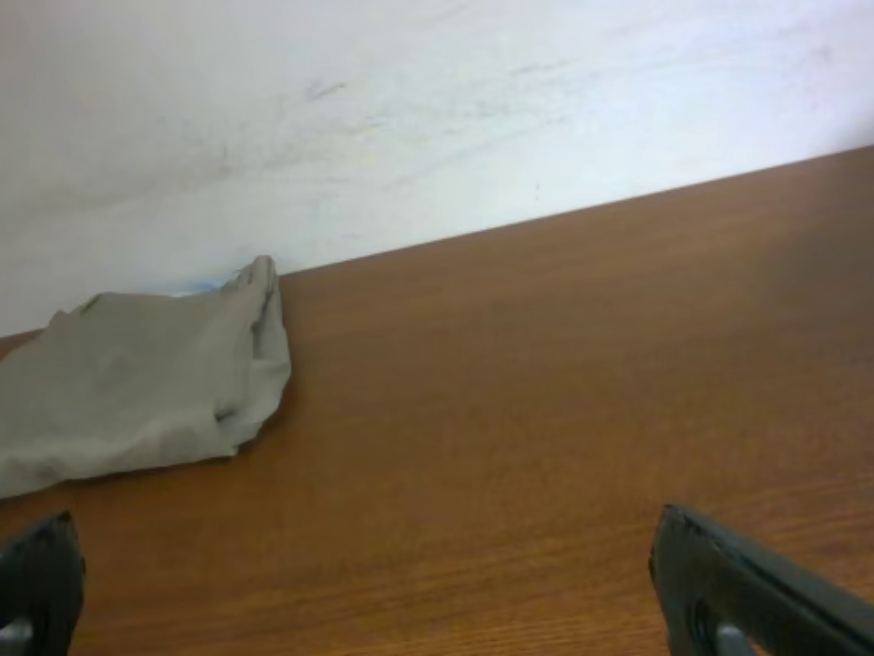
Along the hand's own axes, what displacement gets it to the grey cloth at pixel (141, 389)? Move 0.180 m left, 0.172 m down and 0.321 m forward.
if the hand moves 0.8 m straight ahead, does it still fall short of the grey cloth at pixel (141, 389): nope
